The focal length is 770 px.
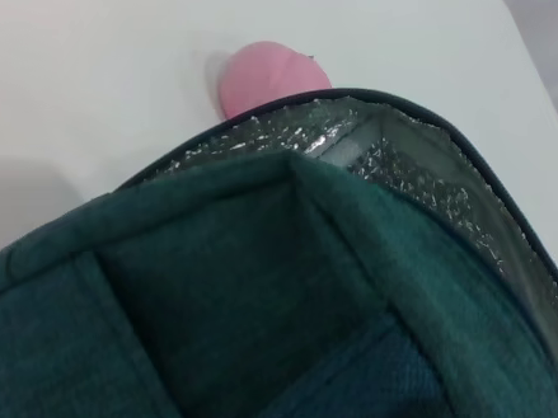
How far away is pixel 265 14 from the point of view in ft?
1.71

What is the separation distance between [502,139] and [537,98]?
13.0 cm

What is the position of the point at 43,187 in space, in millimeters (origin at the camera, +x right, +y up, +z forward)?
(-103, 9, 343)

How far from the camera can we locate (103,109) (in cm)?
38.6

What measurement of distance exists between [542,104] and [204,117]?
492 millimetres

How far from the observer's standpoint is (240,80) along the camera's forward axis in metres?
0.43

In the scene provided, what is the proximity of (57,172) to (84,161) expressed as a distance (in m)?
0.02

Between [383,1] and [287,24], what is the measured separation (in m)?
0.15

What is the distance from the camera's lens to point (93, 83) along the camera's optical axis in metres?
0.39

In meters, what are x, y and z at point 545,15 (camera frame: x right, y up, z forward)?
(0.315, 0.228, 0.926)

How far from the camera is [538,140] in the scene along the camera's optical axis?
30.09 inches

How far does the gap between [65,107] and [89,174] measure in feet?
0.12

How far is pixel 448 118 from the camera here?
647mm

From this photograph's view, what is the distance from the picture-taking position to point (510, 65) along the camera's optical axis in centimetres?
79.4

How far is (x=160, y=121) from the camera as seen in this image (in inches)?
16.15

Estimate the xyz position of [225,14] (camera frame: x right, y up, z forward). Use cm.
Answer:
(-3.3, 12.1, 48.9)

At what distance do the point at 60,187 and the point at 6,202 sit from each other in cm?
2.8

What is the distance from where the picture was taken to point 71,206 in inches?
13.74
